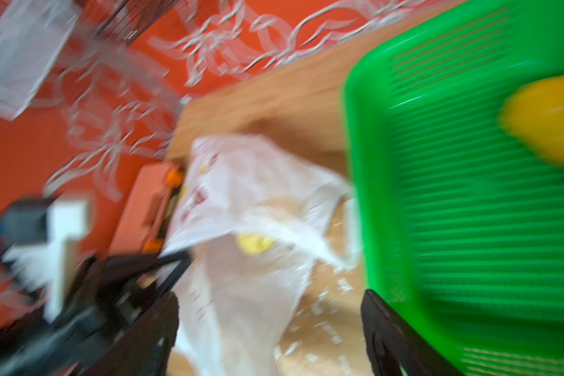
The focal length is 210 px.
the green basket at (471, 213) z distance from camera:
258 millimeters
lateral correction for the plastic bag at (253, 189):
left
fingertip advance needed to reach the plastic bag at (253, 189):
180 millimeters
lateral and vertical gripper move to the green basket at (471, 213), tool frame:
241 millimeters to the right / 61 millimeters down
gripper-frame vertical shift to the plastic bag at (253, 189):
46 millimeters down
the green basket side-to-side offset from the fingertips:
241 millimeters to the right
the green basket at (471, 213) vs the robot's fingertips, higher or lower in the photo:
higher
